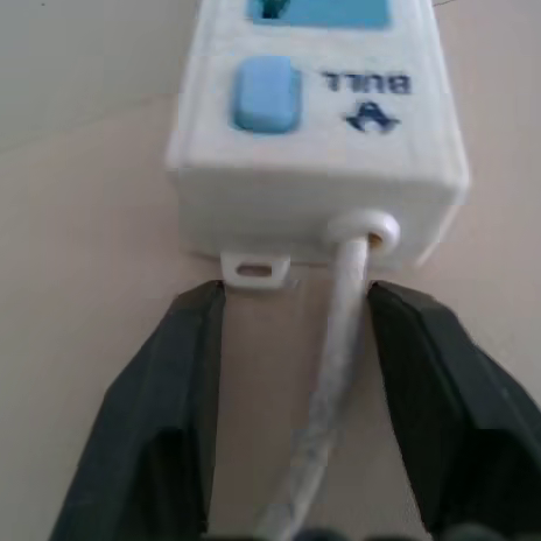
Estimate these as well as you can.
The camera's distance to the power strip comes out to 85 millimeters.
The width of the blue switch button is 13 millimeters.
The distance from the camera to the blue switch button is 86 millimeters.
